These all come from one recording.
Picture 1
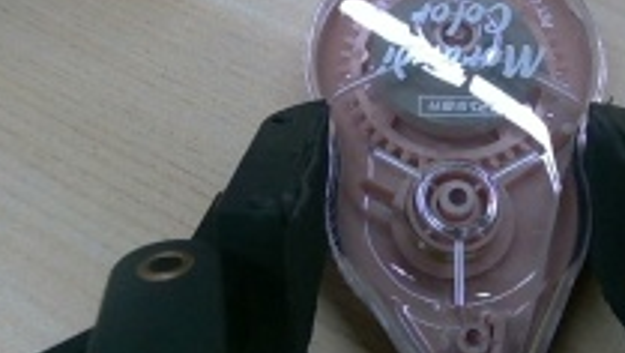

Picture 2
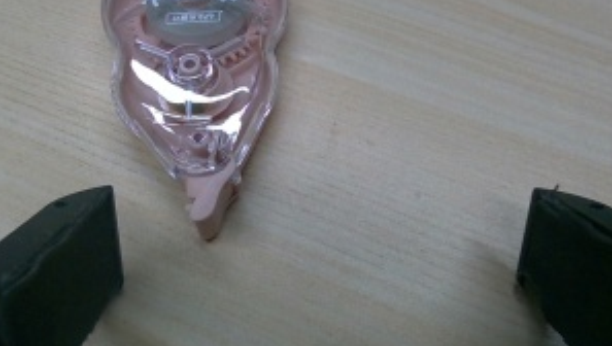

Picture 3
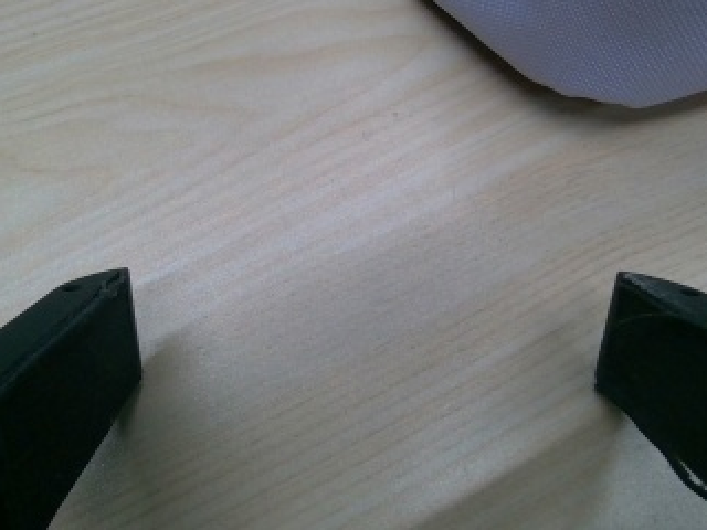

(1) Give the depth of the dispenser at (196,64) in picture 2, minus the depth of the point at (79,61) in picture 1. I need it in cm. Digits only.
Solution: -2.1
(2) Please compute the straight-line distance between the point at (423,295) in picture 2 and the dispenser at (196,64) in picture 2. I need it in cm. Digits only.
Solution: 7.9
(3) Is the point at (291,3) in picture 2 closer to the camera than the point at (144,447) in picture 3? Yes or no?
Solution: no
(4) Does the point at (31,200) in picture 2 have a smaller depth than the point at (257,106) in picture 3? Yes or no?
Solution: yes
